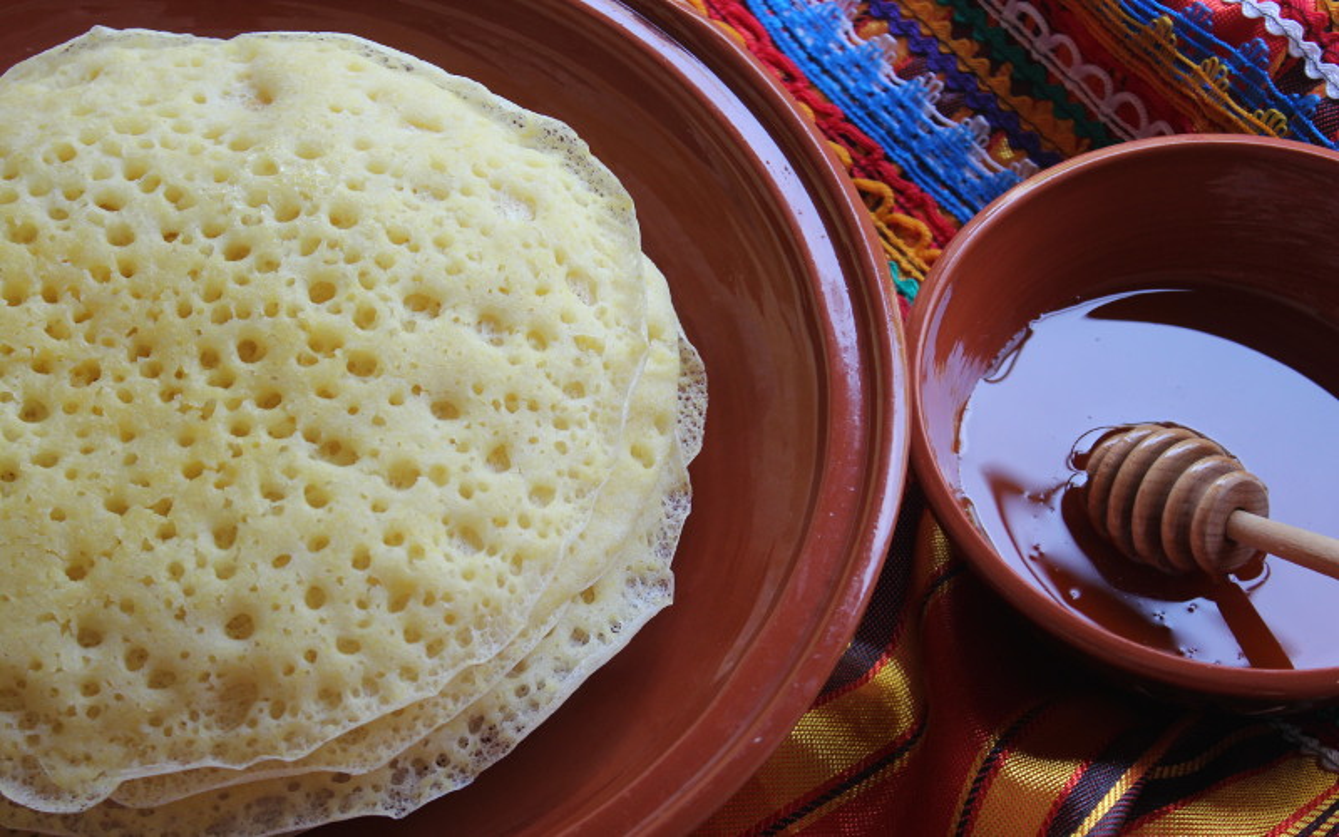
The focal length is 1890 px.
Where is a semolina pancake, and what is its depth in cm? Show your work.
Location: (603, 534)
Edge pixels: (131, 806), (703, 394)
Size in the image = sqrt((703 - 131)**2 + (806 - 394)**2) = 705 px
Real size ~ 15.5 cm
Distance from the camera = focal length * real size / size in the image = 1890 * 15.5 / 705 = 41.6 cm
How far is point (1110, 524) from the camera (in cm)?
46.1
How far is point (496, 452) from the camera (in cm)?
40.1
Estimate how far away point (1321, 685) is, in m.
0.423
